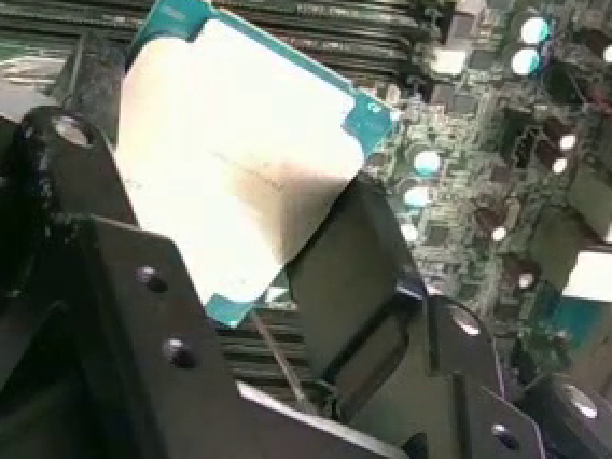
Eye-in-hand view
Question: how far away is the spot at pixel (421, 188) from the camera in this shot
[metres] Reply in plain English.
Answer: Roughly 0.281 m from the viewpoint.

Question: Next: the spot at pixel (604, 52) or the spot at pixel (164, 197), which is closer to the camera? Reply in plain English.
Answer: It's the spot at pixel (164, 197).

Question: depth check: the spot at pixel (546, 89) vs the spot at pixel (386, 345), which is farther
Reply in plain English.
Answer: The spot at pixel (546, 89) is further.

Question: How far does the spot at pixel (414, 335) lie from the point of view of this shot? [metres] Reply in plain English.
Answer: Roughly 0.123 m from the viewpoint.

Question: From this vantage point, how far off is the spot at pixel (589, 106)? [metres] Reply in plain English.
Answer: Looks like 0.280 m.

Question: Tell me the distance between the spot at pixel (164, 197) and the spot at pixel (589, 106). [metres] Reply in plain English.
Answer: Just about 0.178 m.

